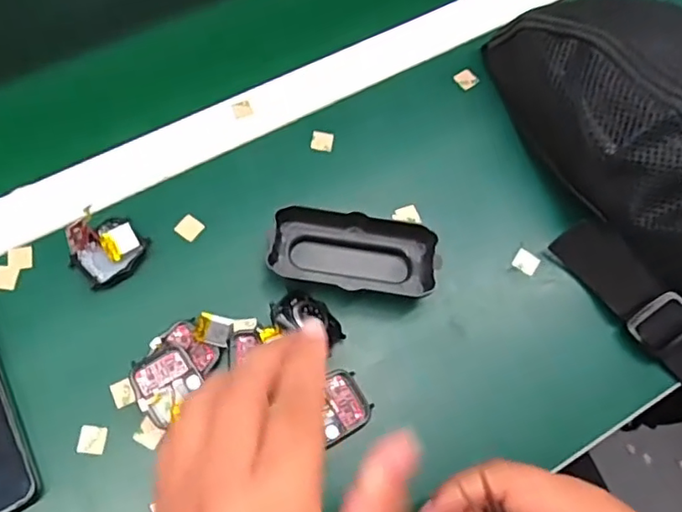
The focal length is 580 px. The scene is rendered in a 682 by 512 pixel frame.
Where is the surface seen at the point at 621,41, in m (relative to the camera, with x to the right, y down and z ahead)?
(0.185, -0.142, 0.395)

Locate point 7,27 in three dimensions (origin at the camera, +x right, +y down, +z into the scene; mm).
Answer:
(-449, -308, 749)

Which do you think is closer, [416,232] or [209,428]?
[209,428]

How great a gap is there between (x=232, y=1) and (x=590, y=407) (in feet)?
1.364

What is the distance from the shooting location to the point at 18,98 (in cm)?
43.4

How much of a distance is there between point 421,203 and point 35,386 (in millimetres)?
284

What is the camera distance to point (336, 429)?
1.153 ft

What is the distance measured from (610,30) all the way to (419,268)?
20.4 centimetres

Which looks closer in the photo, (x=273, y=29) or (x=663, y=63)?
(x=663, y=63)

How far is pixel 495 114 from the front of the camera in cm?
46.5

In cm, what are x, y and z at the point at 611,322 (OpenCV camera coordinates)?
(18.5, 4.6, 40.9)

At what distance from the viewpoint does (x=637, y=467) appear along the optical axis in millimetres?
1110

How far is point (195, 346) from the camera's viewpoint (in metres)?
0.356

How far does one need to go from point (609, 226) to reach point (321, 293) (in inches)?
7.94

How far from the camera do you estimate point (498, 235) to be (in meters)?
0.425

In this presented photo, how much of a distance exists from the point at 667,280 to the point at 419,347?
0.545ft

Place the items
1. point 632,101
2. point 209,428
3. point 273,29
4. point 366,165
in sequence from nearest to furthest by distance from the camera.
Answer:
point 209,428 → point 632,101 → point 366,165 → point 273,29

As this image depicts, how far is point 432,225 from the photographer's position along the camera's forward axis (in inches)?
16.49

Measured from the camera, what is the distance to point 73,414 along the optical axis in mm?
342

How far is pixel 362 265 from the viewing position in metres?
0.397

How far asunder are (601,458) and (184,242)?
1.021m

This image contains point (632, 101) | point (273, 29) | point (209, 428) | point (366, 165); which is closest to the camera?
point (209, 428)

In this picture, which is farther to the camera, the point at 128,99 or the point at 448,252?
the point at 128,99
